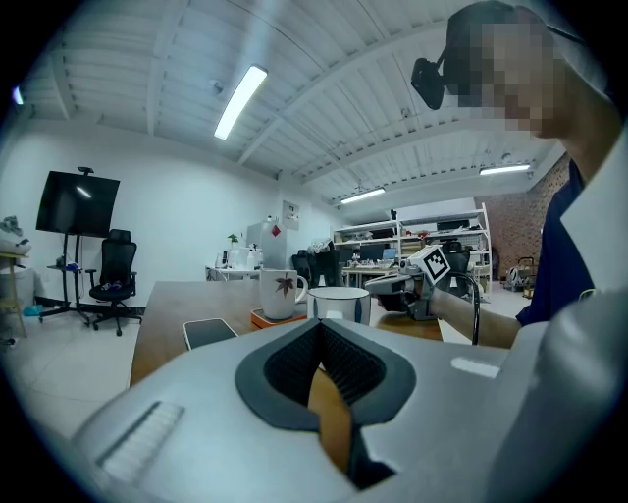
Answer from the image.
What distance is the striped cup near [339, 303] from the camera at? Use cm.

14.1 centimetres

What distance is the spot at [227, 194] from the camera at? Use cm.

237.8 centimetres

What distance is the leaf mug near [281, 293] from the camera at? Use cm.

26.6 centimetres

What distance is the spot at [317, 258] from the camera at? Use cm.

222.2 centimetres

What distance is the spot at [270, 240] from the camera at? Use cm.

234.3 centimetres

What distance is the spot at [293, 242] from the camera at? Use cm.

331.2 centimetres

